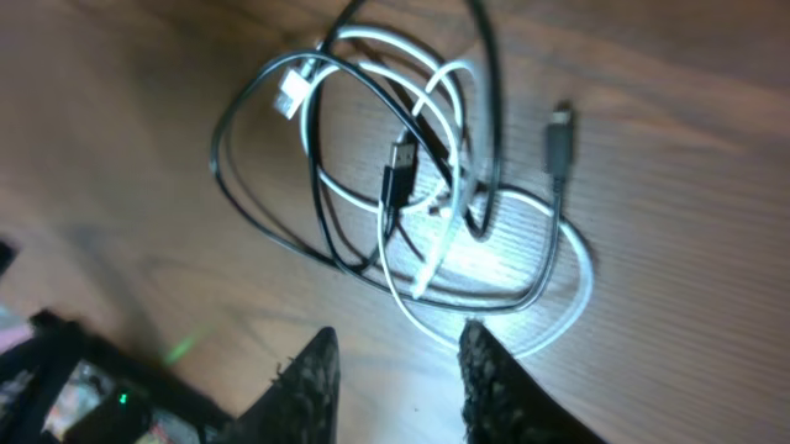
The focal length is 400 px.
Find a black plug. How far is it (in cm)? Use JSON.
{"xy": [401, 168], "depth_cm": 20.3}
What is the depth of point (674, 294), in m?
0.181
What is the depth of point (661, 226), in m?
0.170
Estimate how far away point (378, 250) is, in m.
0.241
